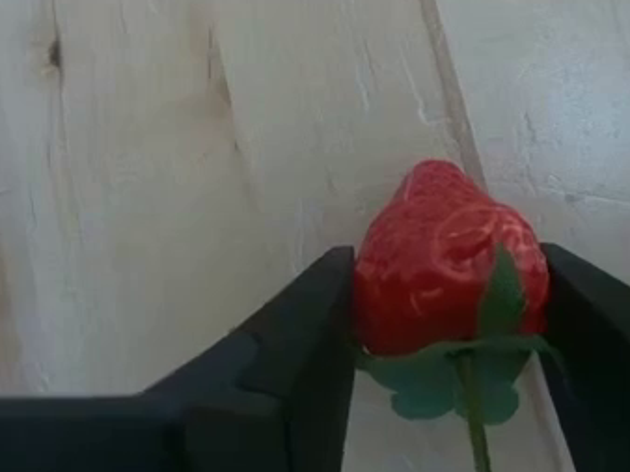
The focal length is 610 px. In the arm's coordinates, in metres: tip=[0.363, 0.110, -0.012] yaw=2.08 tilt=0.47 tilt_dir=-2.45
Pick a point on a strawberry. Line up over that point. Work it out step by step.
Strawberry: at (444, 269)
Where the gripper would land: (445, 267)
Gap right in the picture ≈ 0.000 m
Gap up in the picture ≈ 0.002 m
Picture right, in the arm's axes = (cos(yaw), sin(yaw)) = (cos(2.08), sin(2.08)) = (-0.487, 0.873)
Picture up, in the arm's axes = (-sin(yaw), cos(yaw)) = (-0.873, -0.487)
Move = gap right × picture right + gap up × picture up = 0.000 × (-0.487, 0.873) + 0.002 × (-0.873, -0.487) = (-0.002, -0.001) m
Goal = tip + move = (0.363, 0.110) + (-0.002, -0.001) = (0.361, 0.109) m
Length of the move = √((-0.002)² + (-0.001)²) = 0.002 m
Lined up to begin with (within 0.02 m)? 0.002 < 0.02, so yes
